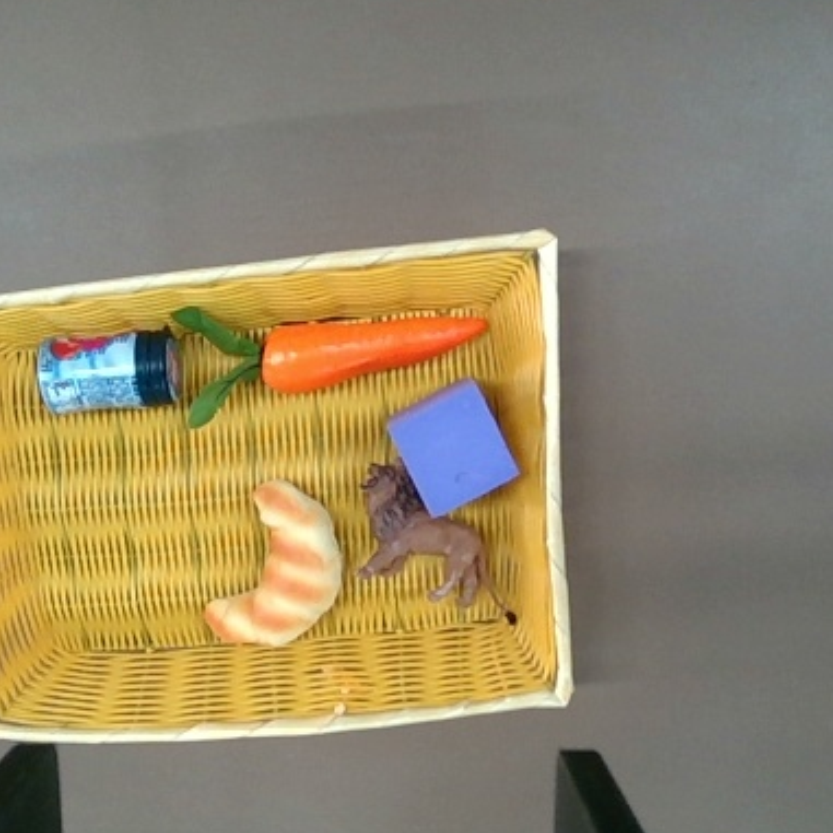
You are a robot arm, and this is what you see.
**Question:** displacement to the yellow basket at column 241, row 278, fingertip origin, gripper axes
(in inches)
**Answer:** Travel 2.4 in to the left, 4.9 in up and 13.3 in forward.

